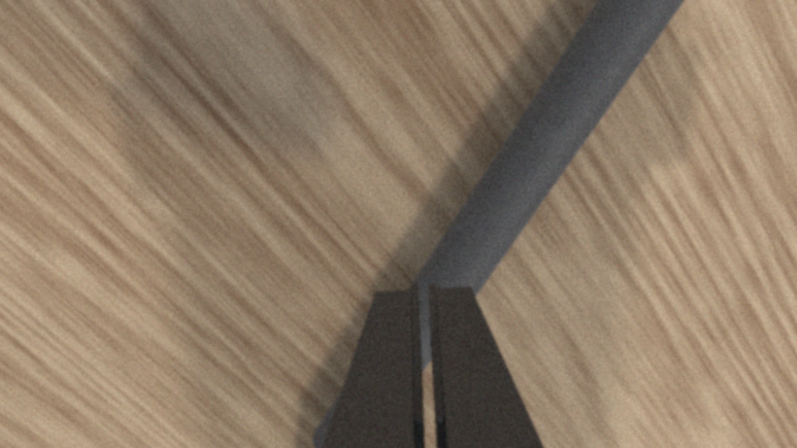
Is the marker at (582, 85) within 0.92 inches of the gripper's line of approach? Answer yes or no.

No.

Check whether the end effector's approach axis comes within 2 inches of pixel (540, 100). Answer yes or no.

Yes.

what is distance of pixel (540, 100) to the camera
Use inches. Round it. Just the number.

4

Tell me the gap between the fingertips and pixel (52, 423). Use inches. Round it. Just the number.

4

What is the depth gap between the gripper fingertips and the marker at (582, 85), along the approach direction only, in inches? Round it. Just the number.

1

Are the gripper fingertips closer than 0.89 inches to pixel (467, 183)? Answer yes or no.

No.

